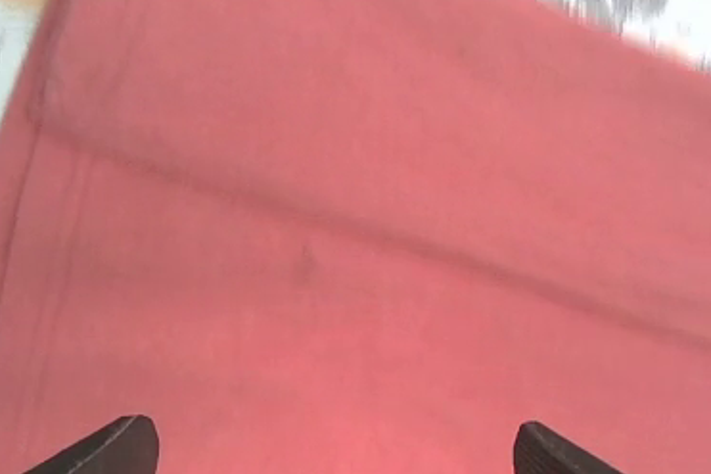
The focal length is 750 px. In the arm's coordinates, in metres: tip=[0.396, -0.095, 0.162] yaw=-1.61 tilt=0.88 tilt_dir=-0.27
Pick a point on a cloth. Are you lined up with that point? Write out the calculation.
Cloth: at (370, 361)
Where the gripper would land if lowered straight down: (232, 381)
Error right in the picture ≈ 0.056 m
Error up in the picture ≈ 0.006 m
Picture right, in the arm's axes = (cos(yaw), sin(yaw)) = (cos(-1.61), sin(-1.61)) = (-0.039, -0.999)
Picture up, in the arm's axes = (-sin(yaw), cos(yaw)) = (0.999, -0.039)
Move = error right · picture right + error up · picture up = 0.056 · (-0.039, -0.999) + 0.006 · (0.999, -0.039) = (0.004, -0.056) m
New position = tip + move = (0.396, -0.095) + (0.004, -0.056) = (0.400, -0.151) m
Length of the move = √(0.004² + (-0.056)²) = 0.056 m
Lined up (within 0.02 m)? 0.056 ≥ 0.02, so no
